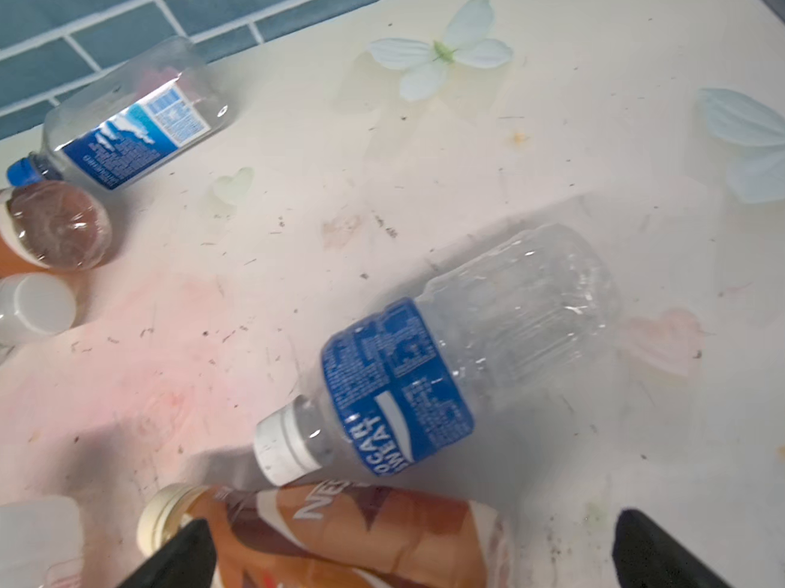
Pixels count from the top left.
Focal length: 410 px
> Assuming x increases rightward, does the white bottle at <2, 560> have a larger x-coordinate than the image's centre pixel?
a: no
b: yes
a
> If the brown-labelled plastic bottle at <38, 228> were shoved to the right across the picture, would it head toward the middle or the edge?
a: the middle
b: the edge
a
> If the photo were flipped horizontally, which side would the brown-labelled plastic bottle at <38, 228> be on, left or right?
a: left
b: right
b
